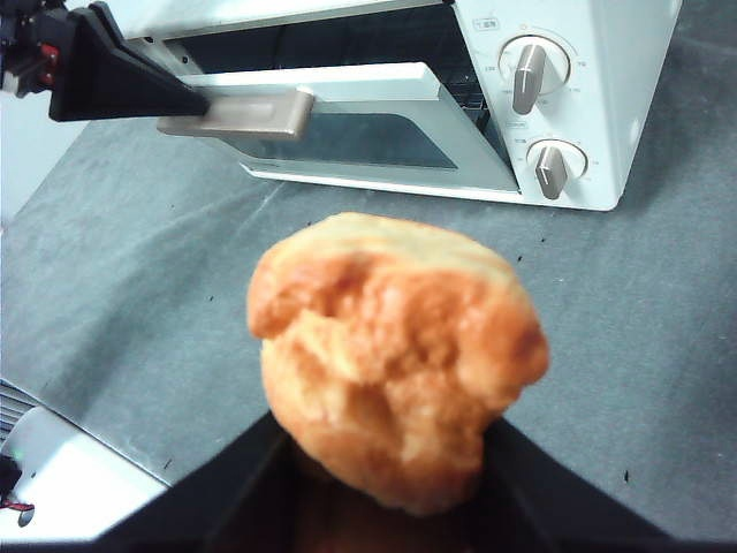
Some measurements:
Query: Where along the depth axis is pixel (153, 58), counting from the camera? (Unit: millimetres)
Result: It's roughly 416 mm from the lens.
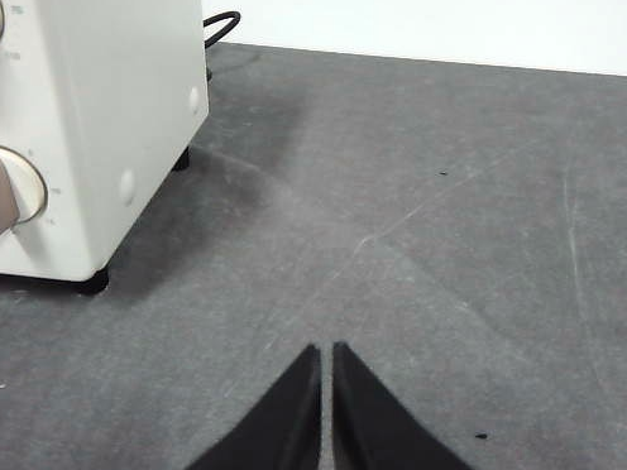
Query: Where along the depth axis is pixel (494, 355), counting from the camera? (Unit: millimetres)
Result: It's roughly 281 mm from the lens.
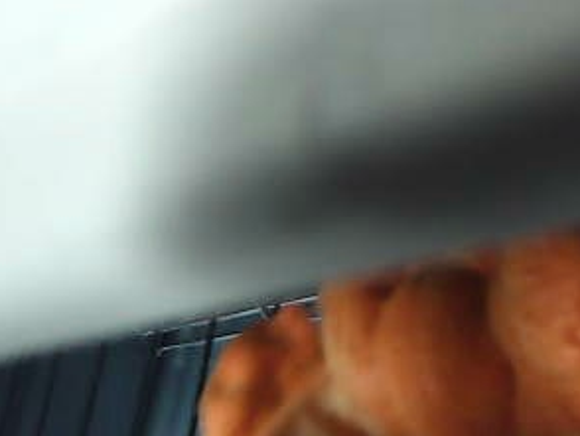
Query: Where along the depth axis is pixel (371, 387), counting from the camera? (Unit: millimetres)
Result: It's roughly 129 mm from the lens.
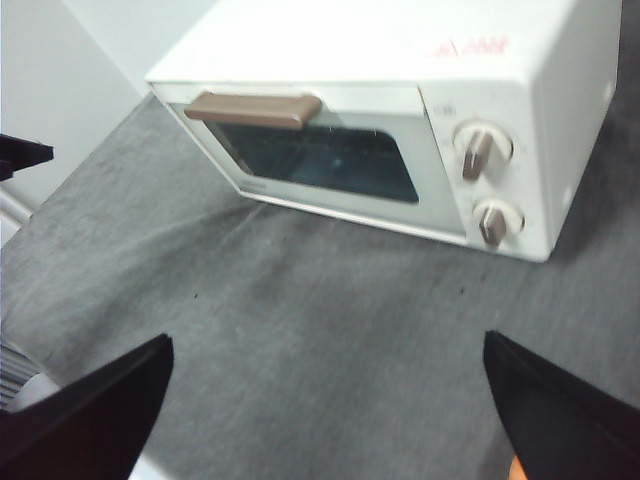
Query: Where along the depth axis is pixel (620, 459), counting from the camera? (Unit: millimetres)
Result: It's roughly 72 mm from the lens.
